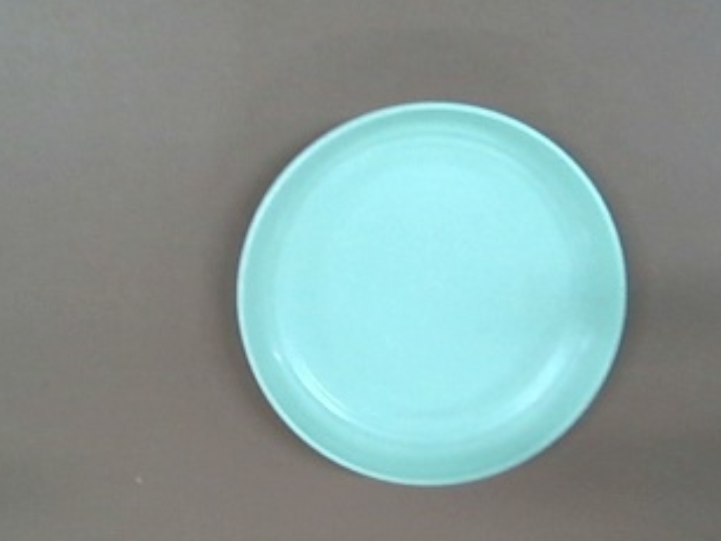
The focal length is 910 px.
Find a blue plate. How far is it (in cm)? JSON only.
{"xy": [431, 279], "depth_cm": 47.8}
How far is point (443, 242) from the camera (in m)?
0.473
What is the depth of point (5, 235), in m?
0.475
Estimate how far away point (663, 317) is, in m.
0.490
